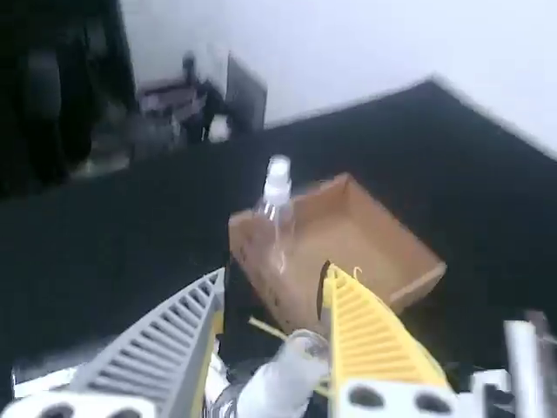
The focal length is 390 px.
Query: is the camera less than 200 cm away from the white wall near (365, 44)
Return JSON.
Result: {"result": true}
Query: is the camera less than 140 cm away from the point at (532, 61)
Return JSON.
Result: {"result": true}
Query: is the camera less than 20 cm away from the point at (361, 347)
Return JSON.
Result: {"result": true}
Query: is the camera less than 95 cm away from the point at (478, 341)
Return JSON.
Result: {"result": true}
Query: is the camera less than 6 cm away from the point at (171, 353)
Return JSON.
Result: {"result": false}
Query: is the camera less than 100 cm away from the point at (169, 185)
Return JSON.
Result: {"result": true}
